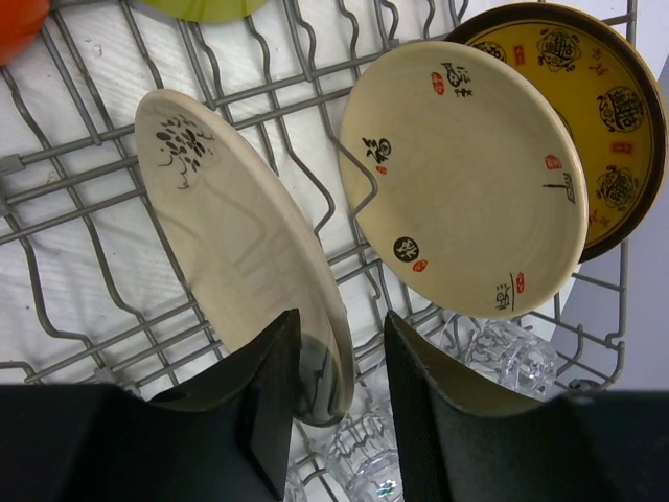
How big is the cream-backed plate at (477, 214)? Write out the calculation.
Physical size ≈ 14.2 cm
Edge pixels: (437, 41), (495, 317)
Size in pixels = sqrt((495 - 437)^2 + (317 - 41)^2) = 282 px
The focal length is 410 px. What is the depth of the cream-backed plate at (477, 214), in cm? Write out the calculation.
Depth = focal length * physical size / size in pixels = 410 * 14.2 / 282 = 20.6 cm
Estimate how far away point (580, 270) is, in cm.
47.0
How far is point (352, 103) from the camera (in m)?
0.234
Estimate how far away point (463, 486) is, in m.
0.056
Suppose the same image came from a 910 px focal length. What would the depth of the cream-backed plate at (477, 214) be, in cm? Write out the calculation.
Depth = focal length * physical size / size in pixels = 910 * 14.2 / 282 = 45.8 cm
